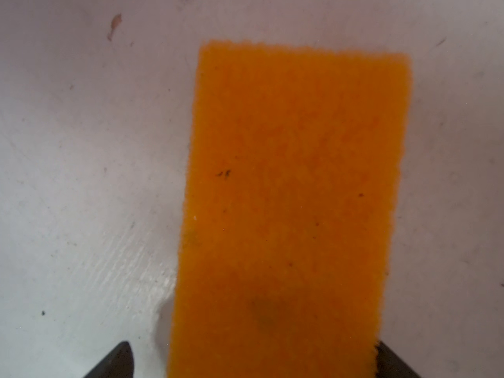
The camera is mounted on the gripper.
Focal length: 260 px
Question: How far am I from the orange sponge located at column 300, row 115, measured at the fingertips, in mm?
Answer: 80 mm from the fingertips.

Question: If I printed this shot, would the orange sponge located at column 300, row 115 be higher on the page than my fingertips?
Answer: Yes.

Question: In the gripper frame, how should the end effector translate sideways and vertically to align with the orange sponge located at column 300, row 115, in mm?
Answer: You'd move 19 mm to the right and 73 mm up.

